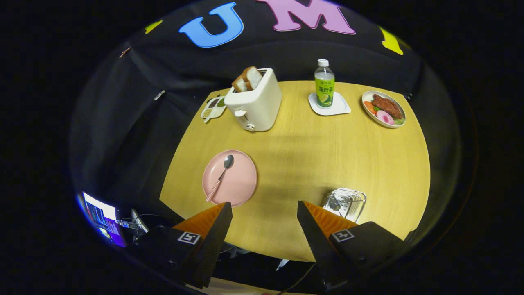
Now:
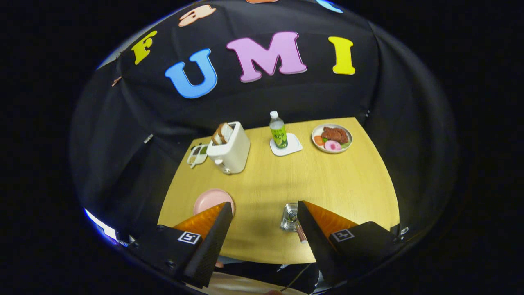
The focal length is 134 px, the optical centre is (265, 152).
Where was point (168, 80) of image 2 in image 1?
[182, 34]
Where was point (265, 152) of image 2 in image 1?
[302, 109]
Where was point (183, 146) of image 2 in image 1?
[199, 101]
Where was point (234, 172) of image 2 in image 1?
[259, 130]
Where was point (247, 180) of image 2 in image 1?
[276, 141]
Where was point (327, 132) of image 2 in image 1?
[379, 101]
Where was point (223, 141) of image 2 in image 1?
[249, 88]
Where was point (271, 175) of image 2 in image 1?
[309, 138]
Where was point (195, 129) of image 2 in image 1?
[215, 81]
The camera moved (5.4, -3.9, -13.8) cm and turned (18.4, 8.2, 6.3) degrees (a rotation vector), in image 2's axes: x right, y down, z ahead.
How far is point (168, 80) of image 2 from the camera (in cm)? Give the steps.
Same point in image 1: (182, 34)
Lens distortion: too large to triangulate
Depth ≈ 54.1 cm
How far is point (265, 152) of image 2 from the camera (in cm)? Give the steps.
Same point in image 1: (302, 109)
Lens distortion: too large to triangulate
Depth ≈ 65.6 cm
